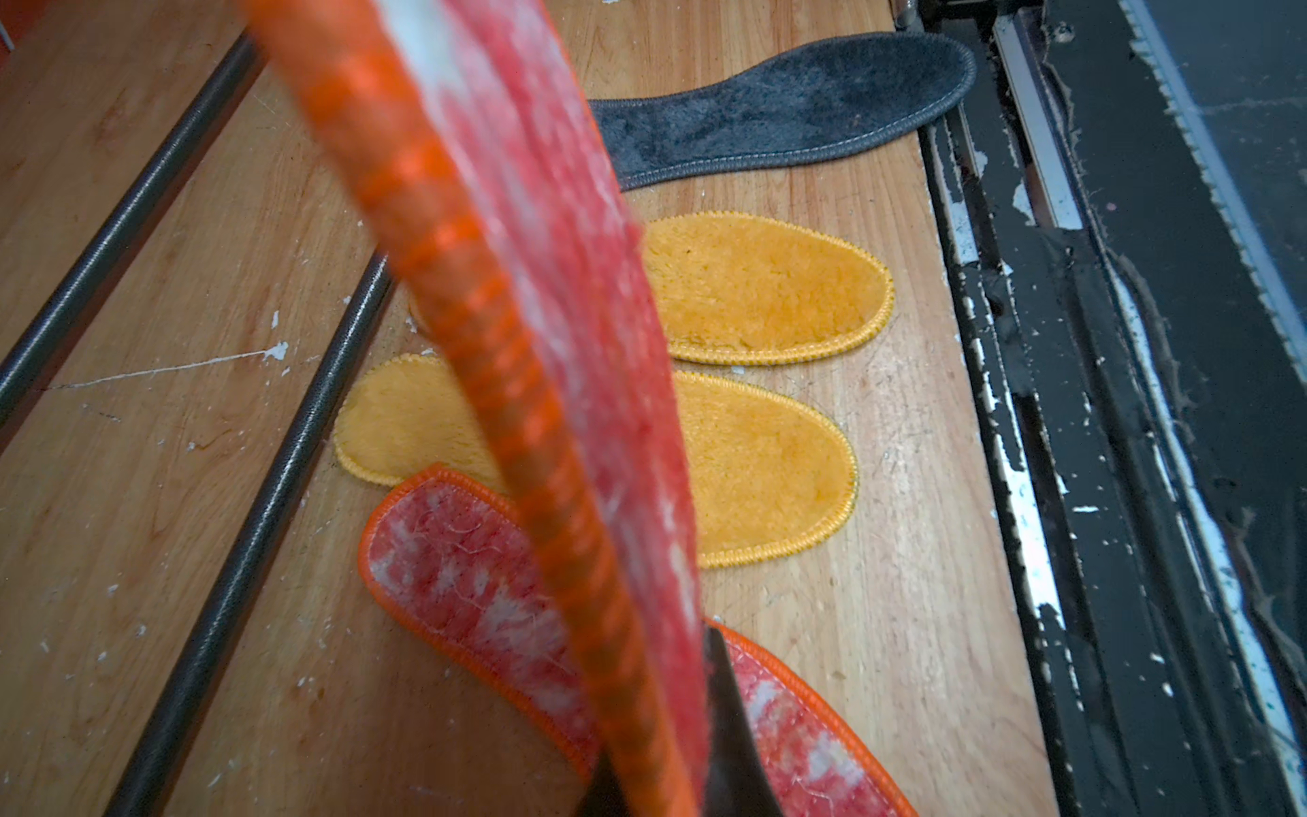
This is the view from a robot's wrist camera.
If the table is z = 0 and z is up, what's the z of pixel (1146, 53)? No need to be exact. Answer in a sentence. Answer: Its height is 0 inches.
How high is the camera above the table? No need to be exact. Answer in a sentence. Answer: The camera is at 8 inches.
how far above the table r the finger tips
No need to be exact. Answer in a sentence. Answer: The drop is 4 inches.
